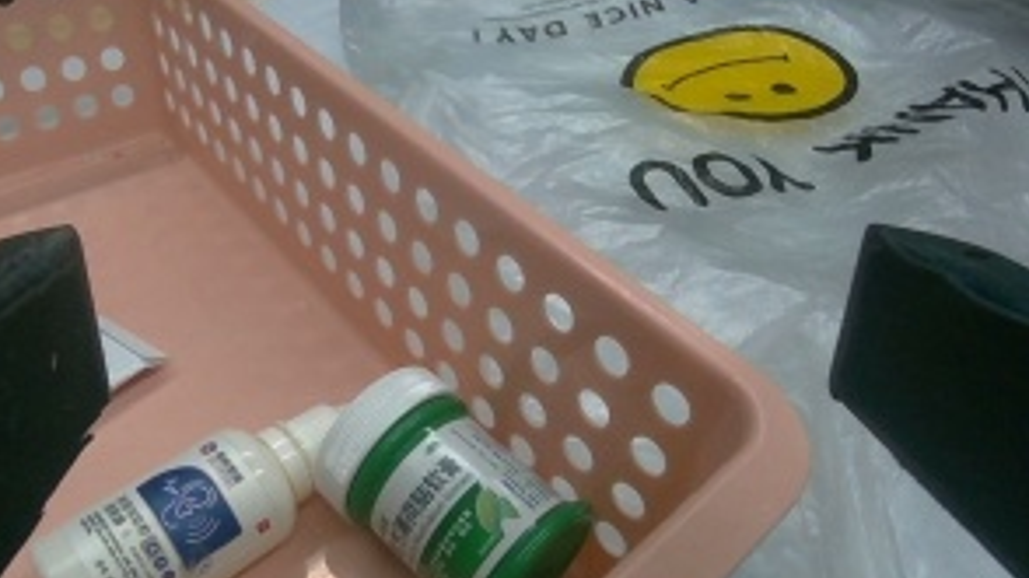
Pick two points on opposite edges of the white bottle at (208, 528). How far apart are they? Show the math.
Real size: about 2.9 cm
Edge pixels: (169, 464), (235, 572)
Apparent size = sqrt((235 - 169)^2 + (572 - 464)^2) = 127 px
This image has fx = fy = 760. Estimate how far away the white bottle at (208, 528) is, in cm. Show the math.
Distance from the camera = focal length * real size / apparent size = 760 * 2.9 / 127 = 17.4 cm
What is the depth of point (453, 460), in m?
0.168
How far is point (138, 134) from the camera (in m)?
0.317
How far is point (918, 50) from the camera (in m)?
0.403
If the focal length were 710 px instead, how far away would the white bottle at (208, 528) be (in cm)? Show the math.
Distance from the camera = focal length * real size / apparent size = 710 * 2.9 / 127 = 16.2 cm
